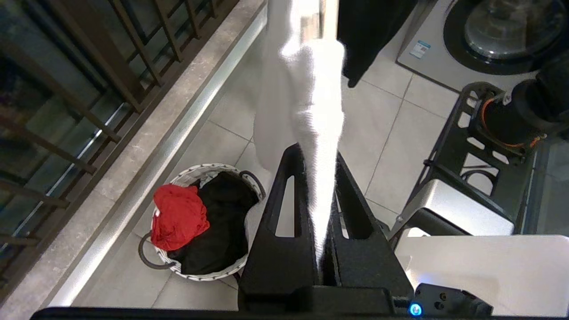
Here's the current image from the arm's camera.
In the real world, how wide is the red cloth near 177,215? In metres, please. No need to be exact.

0.17 metres

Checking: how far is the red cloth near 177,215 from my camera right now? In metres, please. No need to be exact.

0.88 metres

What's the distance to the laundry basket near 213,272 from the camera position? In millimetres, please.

904 millimetres

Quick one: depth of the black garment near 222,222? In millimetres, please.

937 millimetres

